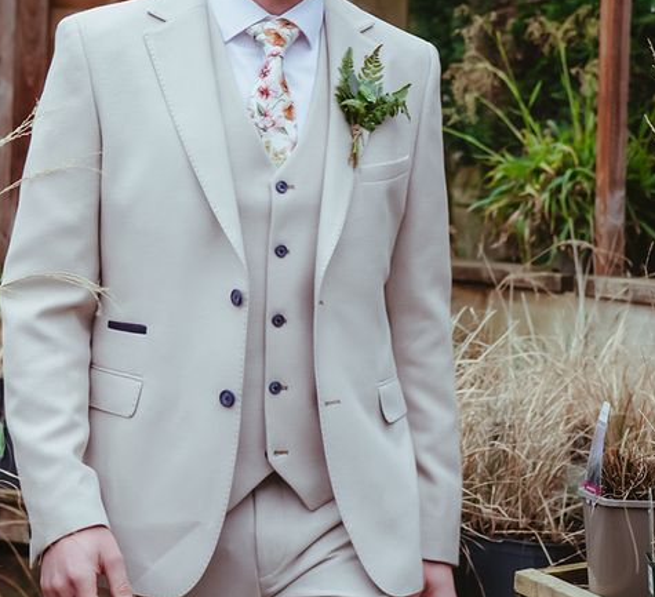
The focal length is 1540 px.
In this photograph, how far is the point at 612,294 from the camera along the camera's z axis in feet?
16.0

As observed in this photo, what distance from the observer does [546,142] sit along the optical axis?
5834mm

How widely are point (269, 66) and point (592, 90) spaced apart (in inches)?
156

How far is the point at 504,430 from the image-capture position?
361 cm

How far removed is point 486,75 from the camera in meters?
6.42

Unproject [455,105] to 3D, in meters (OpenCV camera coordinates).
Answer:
(0.58, -0.88, 7.01)

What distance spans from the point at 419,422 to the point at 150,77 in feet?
2.34

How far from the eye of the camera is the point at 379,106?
7.72ft

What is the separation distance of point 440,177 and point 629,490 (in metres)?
0.73

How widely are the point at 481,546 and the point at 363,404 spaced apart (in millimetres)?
1195

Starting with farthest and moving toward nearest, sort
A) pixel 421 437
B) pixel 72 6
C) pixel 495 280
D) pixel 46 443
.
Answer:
1. pixel 72 6
2. pixel 495 280
3. pixel 421 437
4. pixel 46 443

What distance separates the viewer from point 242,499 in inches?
89.1

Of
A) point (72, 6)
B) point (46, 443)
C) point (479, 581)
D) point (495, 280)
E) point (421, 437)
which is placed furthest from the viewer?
point (72, 6)

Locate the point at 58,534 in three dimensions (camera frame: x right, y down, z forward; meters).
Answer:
(-0.37, 0.32, 2.11)

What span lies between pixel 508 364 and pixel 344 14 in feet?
5.69

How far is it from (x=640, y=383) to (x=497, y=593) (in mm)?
565

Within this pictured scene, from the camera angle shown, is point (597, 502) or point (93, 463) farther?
point (597, 502)

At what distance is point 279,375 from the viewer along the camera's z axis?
2.27 m

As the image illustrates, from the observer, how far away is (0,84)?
23.1 feet

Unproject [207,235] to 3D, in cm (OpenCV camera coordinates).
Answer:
(-17, -9, 222)

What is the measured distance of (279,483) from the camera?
2.29 m

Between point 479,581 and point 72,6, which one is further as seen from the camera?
point 72,6

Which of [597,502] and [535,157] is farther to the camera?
[535,157]
